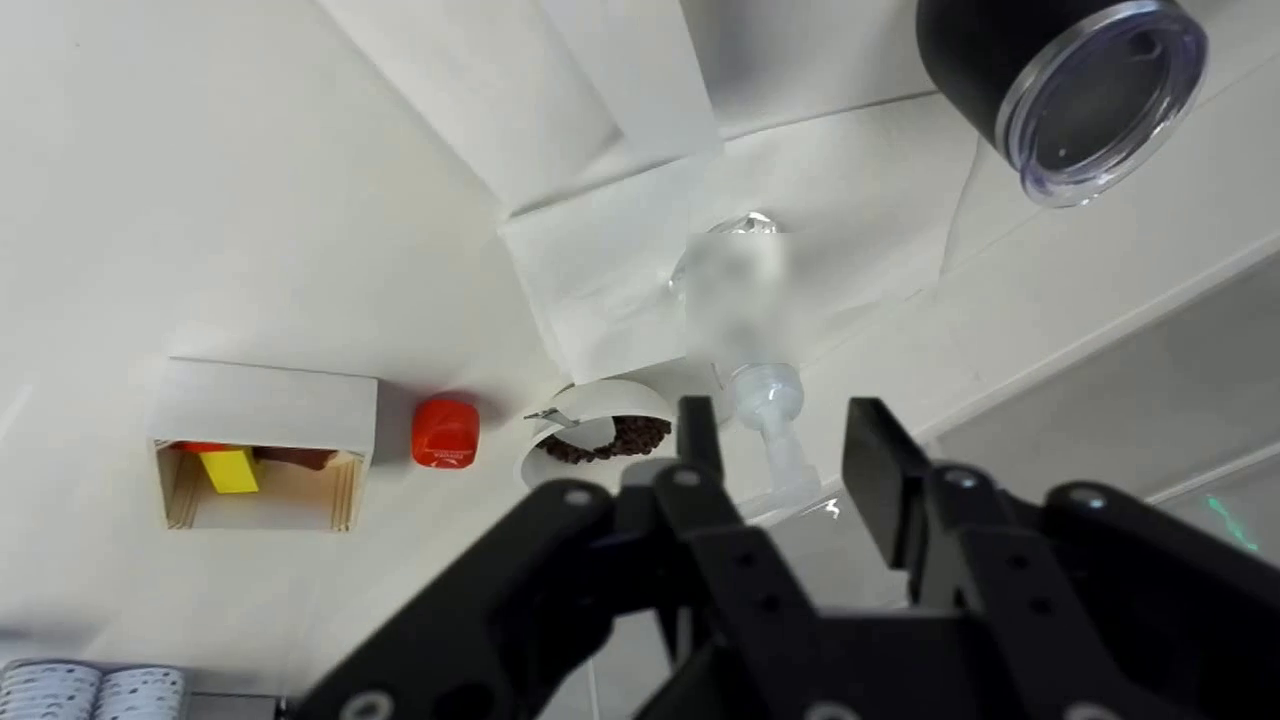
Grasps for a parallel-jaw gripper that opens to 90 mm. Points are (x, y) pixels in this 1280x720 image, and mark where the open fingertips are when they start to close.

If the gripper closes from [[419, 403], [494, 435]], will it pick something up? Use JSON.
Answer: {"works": true}

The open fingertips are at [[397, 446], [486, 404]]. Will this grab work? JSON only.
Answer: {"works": true}

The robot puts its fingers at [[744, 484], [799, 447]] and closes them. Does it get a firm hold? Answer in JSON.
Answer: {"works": false, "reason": "too_narrow"}

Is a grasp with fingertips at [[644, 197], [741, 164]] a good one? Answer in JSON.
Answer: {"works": false, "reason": "finger_hits_object"}

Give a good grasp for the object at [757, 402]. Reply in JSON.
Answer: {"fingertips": [[741, 447], [838, 431]]}

